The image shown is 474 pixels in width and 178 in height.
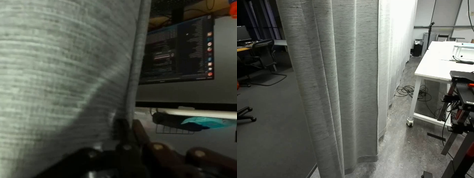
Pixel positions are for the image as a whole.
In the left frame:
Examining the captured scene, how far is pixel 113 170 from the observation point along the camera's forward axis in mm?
120

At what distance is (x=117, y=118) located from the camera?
0.159 meters

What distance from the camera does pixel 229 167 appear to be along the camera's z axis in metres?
0.115

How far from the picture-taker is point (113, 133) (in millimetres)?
159

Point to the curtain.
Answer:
(23,68)
